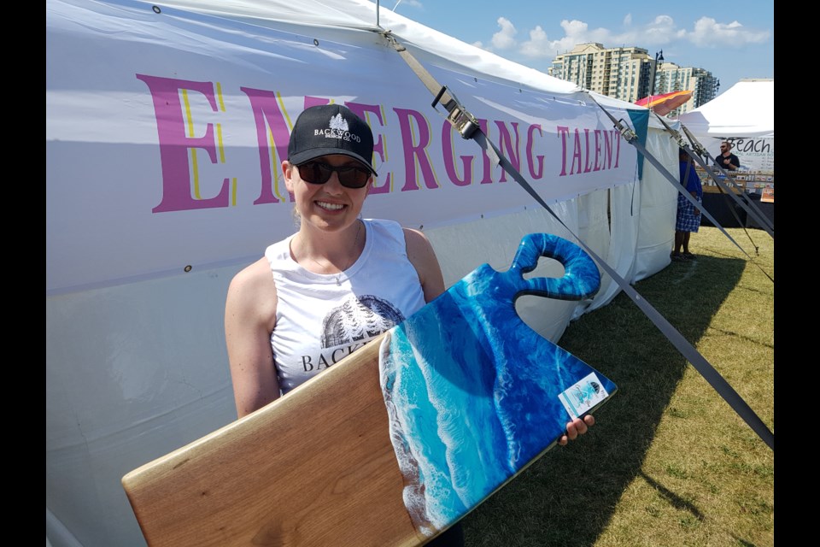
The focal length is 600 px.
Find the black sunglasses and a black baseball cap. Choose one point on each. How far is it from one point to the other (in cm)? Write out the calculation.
Black sunglasses: pixel (327, 170), depth ~ 113.7 cm
Black baseball cap: pixel (330, 135), depth ~ 111.2 cm
Offset in the image plane ~ 6.1 cm
Depth offset = 113.7 - 111.2 = 2.5 cm
Straight-line distance = sqrt(offset in the image plane**2 + depth offset**2) = sqrt(6.1**2 + 2.5**2) = 6.6 cm
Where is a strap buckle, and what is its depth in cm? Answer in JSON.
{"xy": [458, 114], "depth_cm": 165.4}
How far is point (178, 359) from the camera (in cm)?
154.0
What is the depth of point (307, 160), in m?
1.101
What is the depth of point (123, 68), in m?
1.428
